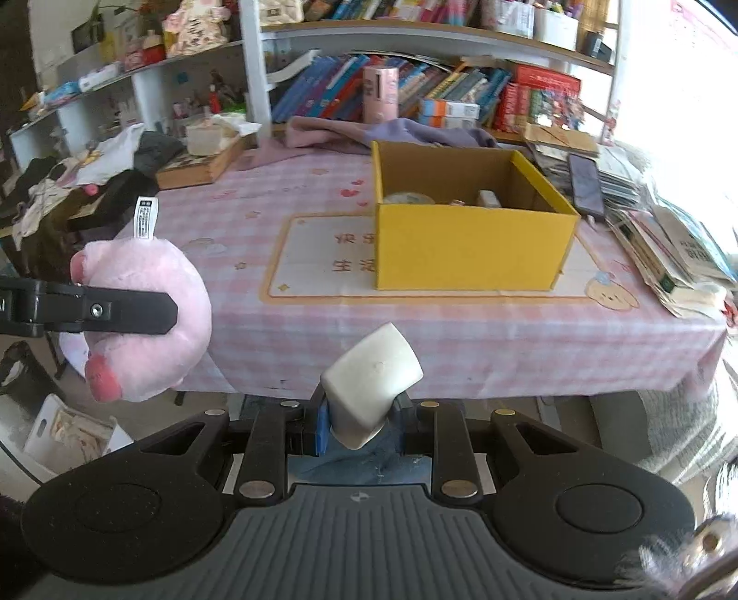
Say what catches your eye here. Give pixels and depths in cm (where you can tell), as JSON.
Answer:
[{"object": "tape roll", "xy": [408, 200]}, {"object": "white block", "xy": [374, 383], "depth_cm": 11.8}]

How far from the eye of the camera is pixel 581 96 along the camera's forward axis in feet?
2.419

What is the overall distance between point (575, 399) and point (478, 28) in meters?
1.208

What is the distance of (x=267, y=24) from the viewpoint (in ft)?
1.932

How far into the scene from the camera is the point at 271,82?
28.19 inches

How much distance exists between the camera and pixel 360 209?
553 millimetres

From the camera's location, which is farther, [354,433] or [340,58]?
[340,58]

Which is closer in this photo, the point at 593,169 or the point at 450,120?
the point at 593,169

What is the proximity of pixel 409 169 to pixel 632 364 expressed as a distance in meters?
0.480

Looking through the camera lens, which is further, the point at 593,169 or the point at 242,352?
the point at 593,169

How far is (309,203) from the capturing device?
1.881 ft

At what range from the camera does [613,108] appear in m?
0.611

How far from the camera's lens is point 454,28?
1.915 feet

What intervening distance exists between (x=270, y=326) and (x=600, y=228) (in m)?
0.610

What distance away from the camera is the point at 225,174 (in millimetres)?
696

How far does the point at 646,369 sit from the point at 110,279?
0.682 metres

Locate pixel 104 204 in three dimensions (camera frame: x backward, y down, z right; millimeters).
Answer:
(-637, -248, -608)

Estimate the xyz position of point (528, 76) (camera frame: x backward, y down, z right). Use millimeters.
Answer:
(-697, -630, 466)
